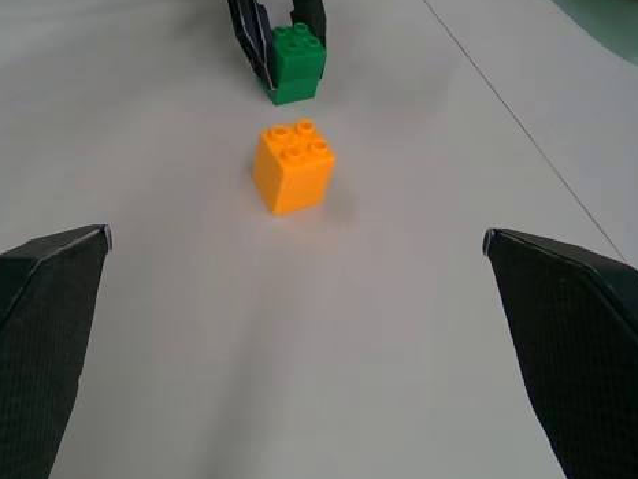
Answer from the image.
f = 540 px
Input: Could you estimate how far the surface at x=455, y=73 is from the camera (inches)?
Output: That's 16.3 inches.
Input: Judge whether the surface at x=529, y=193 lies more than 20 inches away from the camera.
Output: No.
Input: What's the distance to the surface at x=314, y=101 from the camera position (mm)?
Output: About 356 millimetres.
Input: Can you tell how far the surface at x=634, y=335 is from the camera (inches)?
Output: Roughly 2.6 inches from the viewpoint.
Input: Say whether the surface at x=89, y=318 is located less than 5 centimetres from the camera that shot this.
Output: No.
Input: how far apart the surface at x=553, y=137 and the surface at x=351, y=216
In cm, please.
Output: Looks like 18.1 centimetres.
